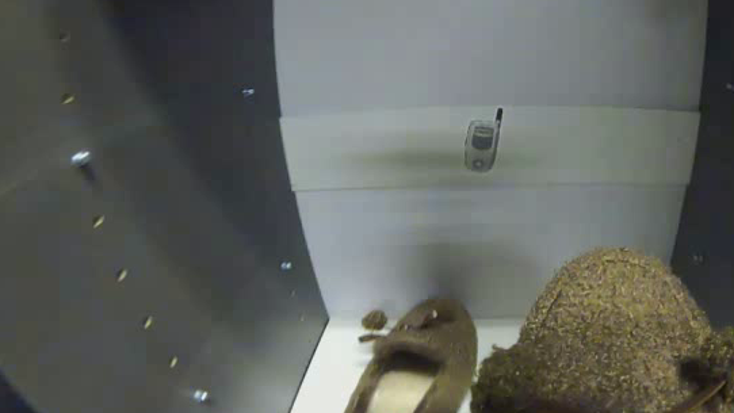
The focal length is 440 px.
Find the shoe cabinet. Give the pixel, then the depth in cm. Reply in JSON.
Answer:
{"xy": [488, 33], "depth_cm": 29.2}

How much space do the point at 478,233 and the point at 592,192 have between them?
0.10 meters

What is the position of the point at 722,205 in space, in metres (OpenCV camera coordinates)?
(0.242, -0.006, 0.236)

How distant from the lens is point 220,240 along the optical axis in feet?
0.93

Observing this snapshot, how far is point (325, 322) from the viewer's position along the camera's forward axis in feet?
1.44

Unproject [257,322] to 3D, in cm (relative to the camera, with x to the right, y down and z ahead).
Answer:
(-8.6, 9.4, 31.6)

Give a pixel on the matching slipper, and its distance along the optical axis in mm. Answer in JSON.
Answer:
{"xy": [404, 400], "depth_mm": 259}

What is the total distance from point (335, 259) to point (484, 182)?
162 mm

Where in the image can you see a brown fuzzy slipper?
(616, 359)

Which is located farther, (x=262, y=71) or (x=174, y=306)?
(x=262, y=71)

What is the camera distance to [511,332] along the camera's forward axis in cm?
37.4

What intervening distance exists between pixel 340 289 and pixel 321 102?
20.3 centimetres

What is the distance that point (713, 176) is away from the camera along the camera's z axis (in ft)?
0.82

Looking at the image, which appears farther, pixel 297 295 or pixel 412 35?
pixel 297 295

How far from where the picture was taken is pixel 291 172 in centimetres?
38.1

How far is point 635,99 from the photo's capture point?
0.28 meters

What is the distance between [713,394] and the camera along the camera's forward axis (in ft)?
0.26

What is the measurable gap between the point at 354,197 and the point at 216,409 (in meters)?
0.22

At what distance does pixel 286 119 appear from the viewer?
1.182ft

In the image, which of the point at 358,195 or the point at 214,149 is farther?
the point at 358,195
